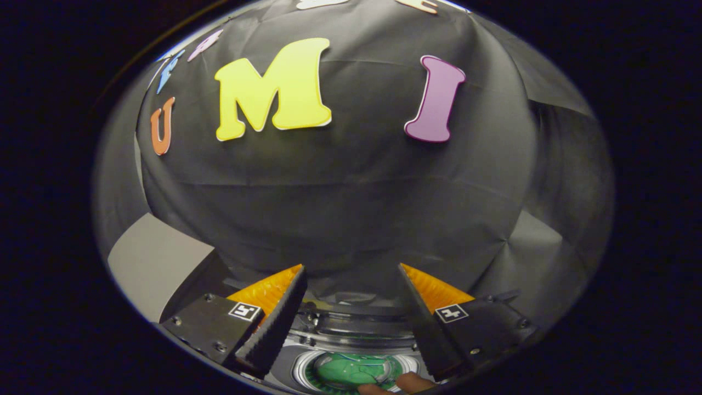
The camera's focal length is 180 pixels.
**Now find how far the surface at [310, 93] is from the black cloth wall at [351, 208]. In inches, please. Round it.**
Approx. 15 in.

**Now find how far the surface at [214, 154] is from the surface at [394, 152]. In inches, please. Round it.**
Approx. 22 in.

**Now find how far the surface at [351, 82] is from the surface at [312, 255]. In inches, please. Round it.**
Approx. 27 in.

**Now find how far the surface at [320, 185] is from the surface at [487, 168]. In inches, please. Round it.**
Approx. 19 in.

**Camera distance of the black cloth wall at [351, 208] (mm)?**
Approx. 535 mm.

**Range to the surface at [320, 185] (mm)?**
Approx. 489 mm.

